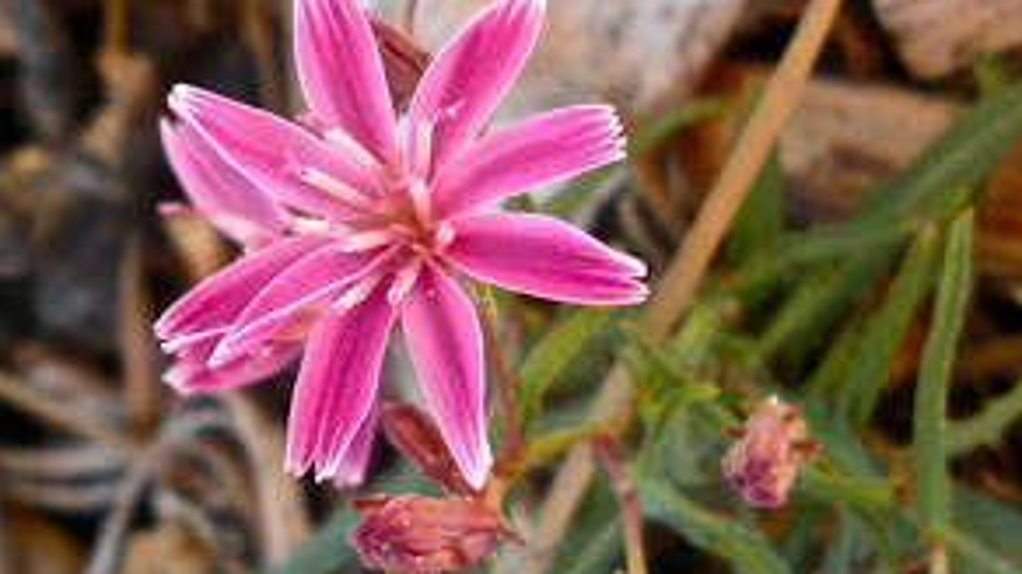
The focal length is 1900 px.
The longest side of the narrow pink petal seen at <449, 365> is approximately 1 centimeter.
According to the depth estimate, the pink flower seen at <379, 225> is 9 centimeters from the camera.
